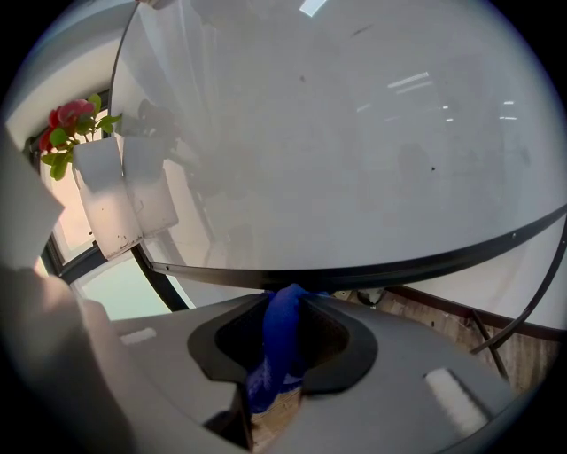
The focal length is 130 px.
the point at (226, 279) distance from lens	109mm
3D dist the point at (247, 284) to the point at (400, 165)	135mm
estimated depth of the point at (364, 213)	60mm
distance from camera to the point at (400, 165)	47mm
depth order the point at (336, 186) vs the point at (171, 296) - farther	the point at (171, 296)
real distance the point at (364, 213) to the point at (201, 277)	154mm
